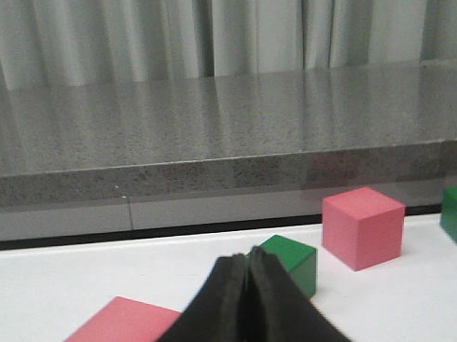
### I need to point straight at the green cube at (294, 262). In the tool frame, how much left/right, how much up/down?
Right: 4.6 cm, down: 13.3 cm.

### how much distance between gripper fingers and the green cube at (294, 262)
About 28.6 cm.

